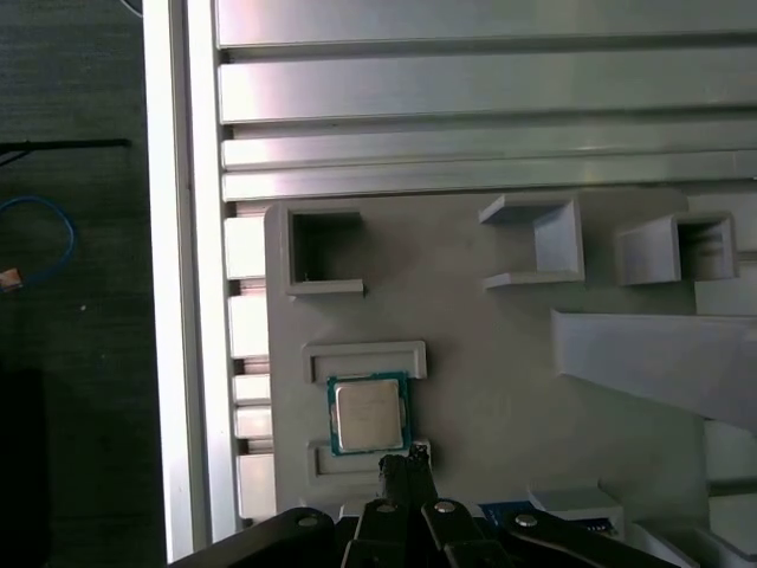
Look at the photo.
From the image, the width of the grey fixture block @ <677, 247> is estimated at three centimetres.
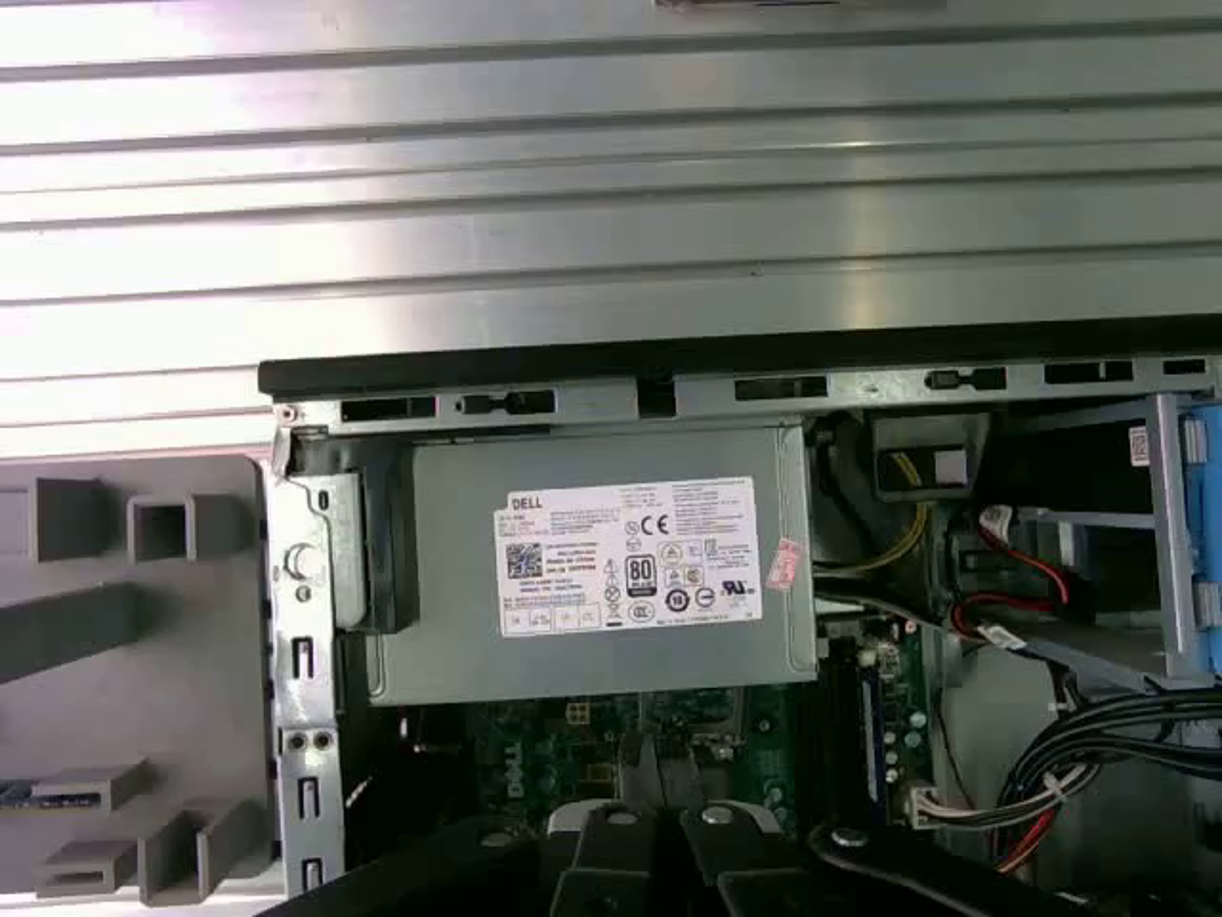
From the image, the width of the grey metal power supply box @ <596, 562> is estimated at eight centimetres.
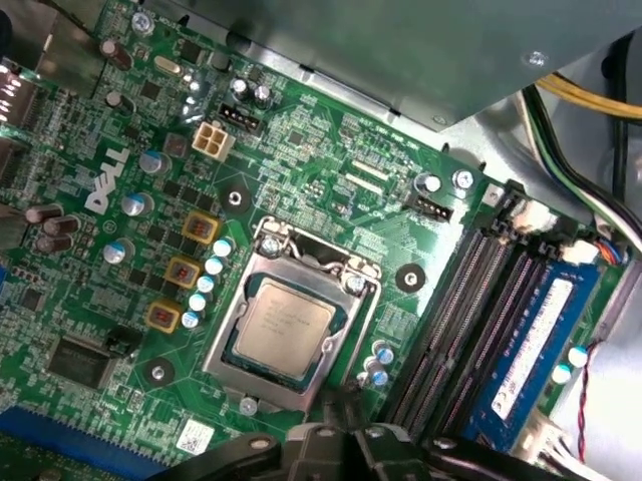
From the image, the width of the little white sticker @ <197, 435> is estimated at one centimetre.
